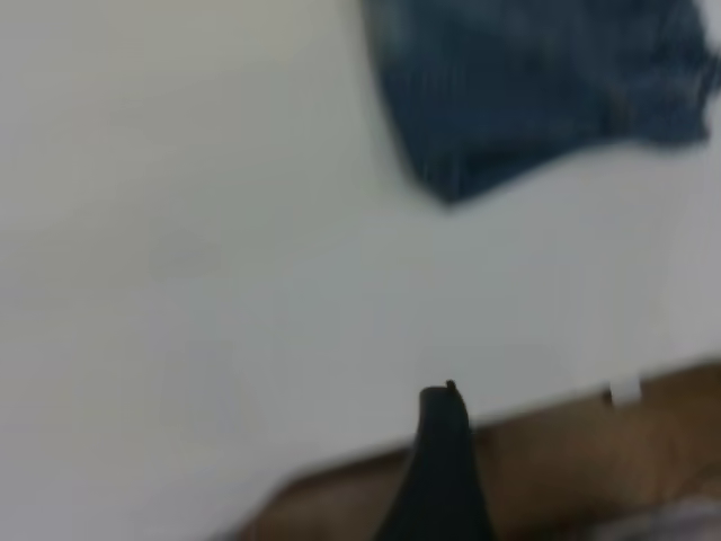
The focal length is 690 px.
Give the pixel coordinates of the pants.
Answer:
[530, 91]

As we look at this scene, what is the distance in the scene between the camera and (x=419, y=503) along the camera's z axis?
0.089 m

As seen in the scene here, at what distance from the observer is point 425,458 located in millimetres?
100

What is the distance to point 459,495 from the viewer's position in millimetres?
91

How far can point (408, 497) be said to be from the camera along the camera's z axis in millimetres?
91

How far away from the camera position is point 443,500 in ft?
0.293
